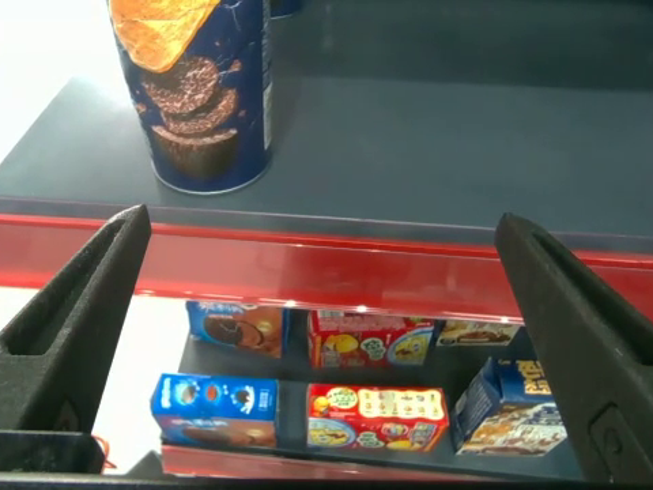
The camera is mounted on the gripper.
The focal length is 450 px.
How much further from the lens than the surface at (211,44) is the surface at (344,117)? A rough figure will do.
~10cm
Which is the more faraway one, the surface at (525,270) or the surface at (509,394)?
The surface at (509,394)
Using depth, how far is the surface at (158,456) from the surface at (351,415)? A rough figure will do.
~24cm
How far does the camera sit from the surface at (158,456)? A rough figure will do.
~50cm
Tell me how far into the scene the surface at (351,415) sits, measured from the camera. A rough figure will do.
~47cm
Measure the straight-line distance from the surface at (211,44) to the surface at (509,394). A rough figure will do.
~39cm
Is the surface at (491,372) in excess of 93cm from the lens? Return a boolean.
False
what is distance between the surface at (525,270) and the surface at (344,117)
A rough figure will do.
~18cm
